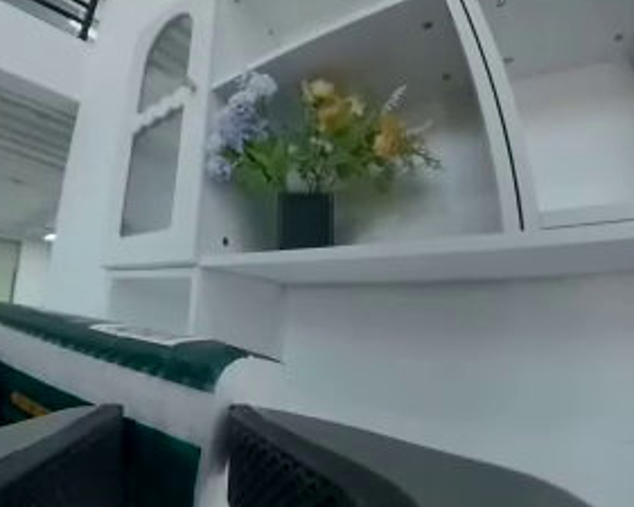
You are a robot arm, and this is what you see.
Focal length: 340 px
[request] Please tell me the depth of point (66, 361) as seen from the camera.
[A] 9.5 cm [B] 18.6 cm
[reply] A
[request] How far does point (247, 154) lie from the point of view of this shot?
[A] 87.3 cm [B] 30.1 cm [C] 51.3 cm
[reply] C
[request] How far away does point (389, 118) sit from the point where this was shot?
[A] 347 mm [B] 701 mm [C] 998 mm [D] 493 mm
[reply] D
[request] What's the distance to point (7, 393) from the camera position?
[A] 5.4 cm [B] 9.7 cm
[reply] B
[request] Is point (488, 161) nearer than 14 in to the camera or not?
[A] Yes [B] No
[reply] B
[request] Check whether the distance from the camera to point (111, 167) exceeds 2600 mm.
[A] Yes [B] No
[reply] B
